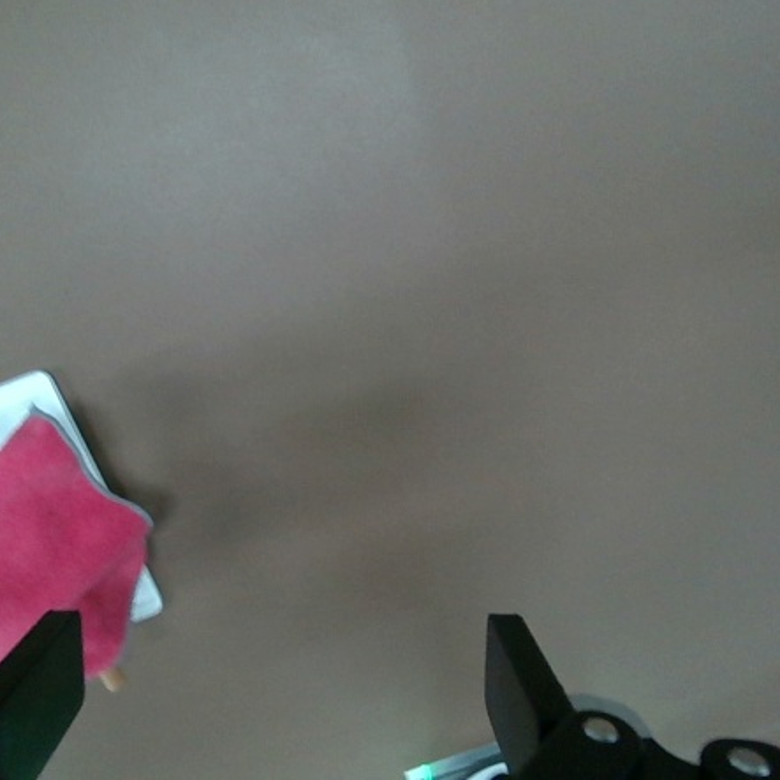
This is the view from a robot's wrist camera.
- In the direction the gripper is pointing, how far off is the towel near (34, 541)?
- 0.314 metres
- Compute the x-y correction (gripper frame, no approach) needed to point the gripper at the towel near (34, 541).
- left 0.202 metres / down 0.092 metres
